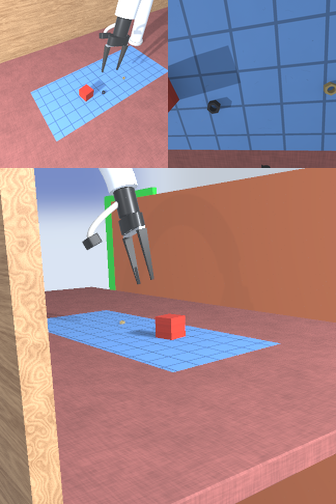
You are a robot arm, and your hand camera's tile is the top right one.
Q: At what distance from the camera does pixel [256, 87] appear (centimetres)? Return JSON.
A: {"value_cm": 22.5}
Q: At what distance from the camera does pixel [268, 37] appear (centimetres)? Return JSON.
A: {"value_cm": 19.9}
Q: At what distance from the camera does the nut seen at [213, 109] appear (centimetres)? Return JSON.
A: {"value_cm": 24.0}
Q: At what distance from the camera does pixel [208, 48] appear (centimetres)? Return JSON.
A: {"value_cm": 20.8}
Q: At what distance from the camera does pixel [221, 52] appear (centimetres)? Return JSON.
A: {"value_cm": 20.9}
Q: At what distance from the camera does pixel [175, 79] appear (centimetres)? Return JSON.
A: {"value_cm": 22.9}
